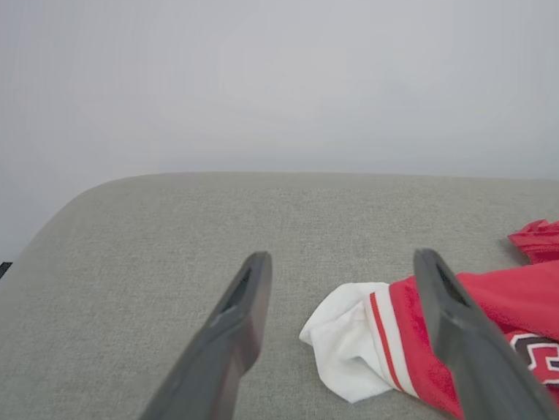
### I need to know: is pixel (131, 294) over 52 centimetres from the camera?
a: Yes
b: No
b

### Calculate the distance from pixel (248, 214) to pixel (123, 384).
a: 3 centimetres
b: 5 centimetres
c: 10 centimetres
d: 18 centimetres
d

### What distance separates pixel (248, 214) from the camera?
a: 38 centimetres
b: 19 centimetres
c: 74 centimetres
a

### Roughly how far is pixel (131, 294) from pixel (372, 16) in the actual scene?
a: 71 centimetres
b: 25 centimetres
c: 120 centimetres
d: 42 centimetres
d

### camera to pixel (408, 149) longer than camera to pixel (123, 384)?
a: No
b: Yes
b

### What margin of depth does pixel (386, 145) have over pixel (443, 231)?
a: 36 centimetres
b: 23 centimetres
b

